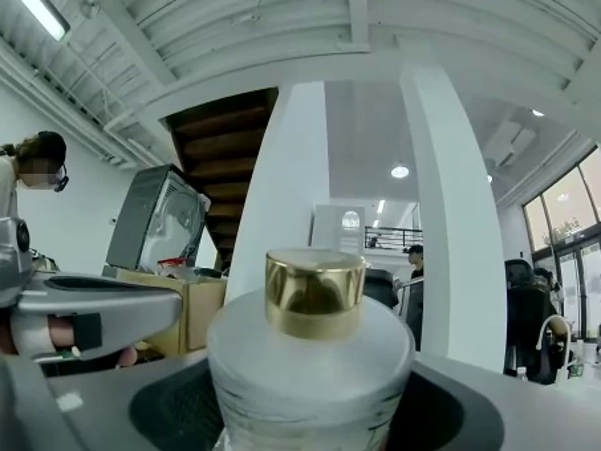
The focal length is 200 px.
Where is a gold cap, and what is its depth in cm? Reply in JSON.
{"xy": [315, 292], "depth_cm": 5.4}
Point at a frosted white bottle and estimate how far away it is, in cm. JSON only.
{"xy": [308, 398], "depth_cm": 4.4}
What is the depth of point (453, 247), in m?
0.548
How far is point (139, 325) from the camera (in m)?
0.083
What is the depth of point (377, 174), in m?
5.528
